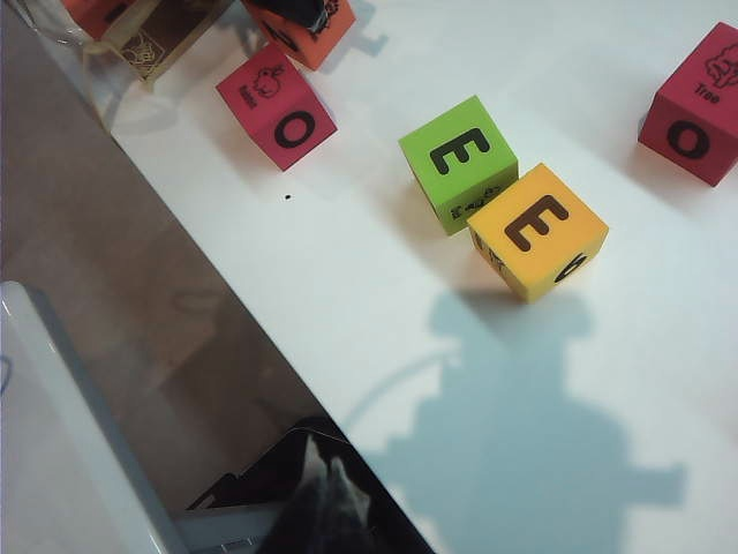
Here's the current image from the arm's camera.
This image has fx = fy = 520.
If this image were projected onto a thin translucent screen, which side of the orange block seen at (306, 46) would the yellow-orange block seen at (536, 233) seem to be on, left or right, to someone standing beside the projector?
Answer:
Right.
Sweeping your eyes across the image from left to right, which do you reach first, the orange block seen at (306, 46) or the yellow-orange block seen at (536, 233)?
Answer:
The orange block.
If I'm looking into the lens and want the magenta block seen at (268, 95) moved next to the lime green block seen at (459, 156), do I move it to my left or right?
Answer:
Left.
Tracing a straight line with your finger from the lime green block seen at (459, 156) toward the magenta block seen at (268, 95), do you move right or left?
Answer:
Left.
